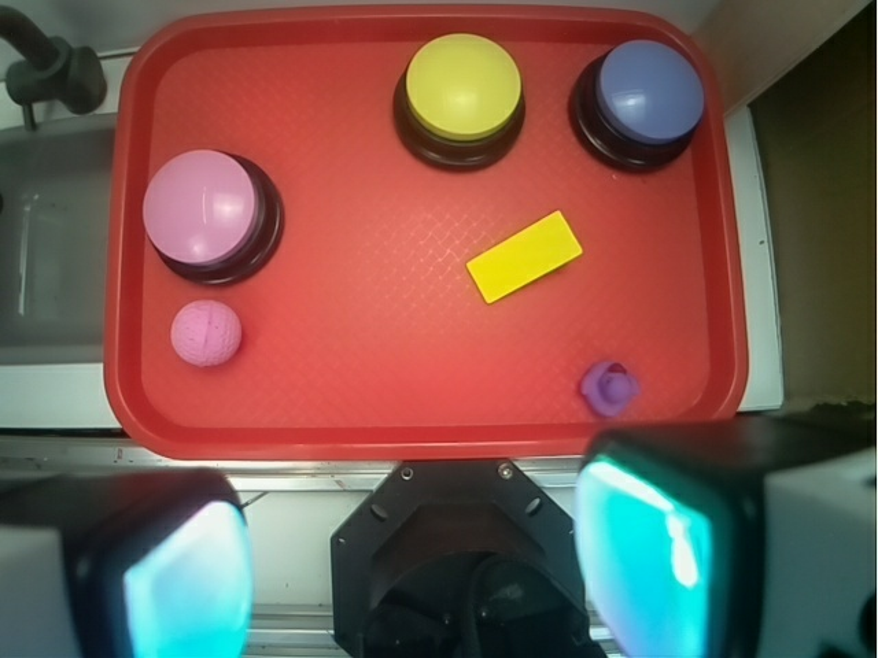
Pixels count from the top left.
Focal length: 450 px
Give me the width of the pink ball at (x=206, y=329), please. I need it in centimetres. 4.0
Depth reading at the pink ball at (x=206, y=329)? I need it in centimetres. 26.8
